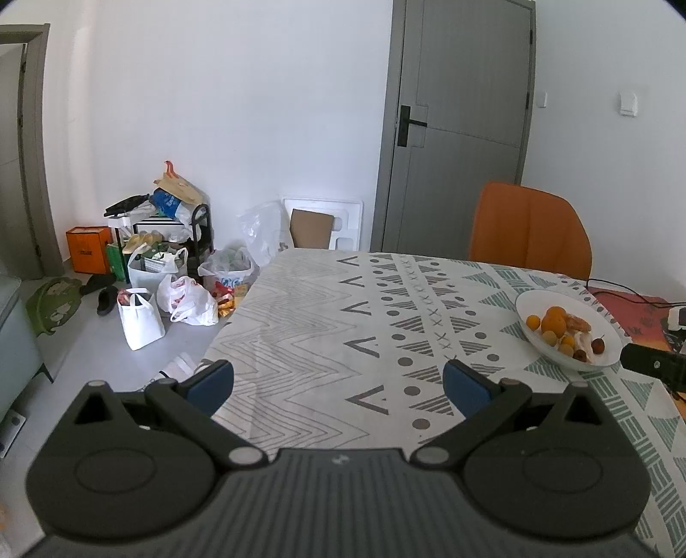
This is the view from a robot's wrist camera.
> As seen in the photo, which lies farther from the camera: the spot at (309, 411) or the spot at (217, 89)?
the spot at (217, 89)
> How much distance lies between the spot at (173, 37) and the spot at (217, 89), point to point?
0.53 m
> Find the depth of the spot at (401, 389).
0.34 m
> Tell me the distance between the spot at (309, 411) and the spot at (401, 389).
0.11 m
